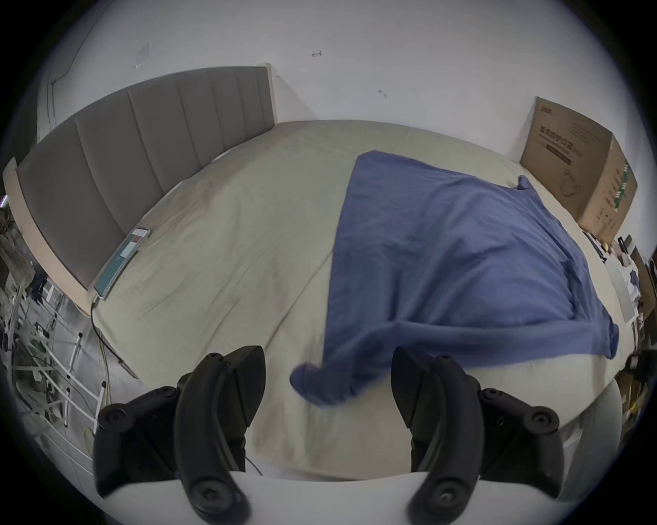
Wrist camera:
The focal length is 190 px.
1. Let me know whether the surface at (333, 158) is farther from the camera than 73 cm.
Nope.
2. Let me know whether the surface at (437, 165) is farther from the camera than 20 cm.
Yep.
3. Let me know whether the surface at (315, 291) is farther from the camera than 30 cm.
Nope.
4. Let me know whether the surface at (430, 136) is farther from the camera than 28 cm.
Yep.
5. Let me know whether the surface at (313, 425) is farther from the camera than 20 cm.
Nope.
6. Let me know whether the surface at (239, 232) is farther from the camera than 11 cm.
Yep.
